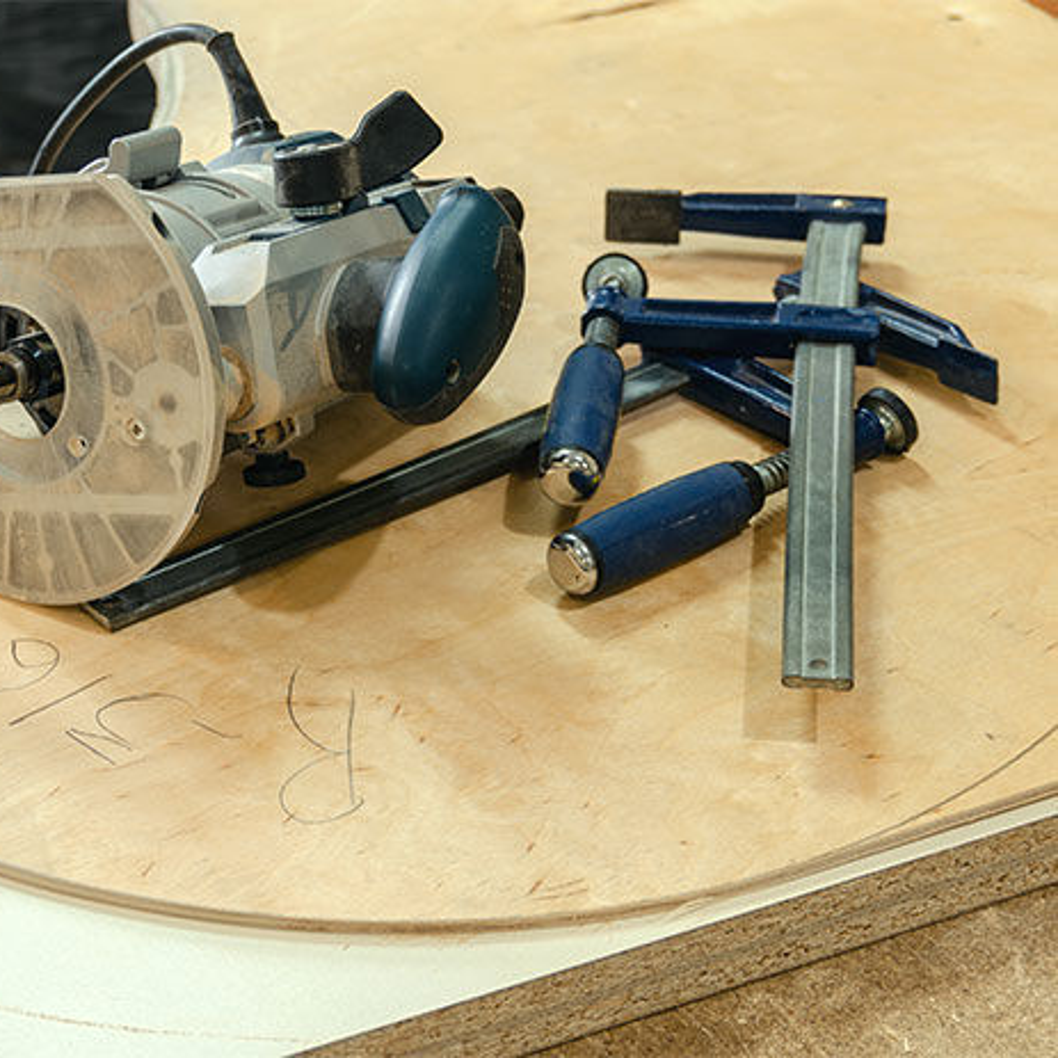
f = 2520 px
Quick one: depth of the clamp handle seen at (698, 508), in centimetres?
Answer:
roughly 95.3 cm
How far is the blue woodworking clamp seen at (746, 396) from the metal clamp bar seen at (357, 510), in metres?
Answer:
roughly 0.175 m
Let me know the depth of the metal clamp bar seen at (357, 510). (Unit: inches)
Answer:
roughly 39.2 in
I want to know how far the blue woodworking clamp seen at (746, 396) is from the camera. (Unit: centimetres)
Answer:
roughly 104.3 cm
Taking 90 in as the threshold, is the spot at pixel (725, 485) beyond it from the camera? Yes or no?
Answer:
no
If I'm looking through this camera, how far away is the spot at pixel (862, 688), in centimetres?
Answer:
roughly 90.0 cm
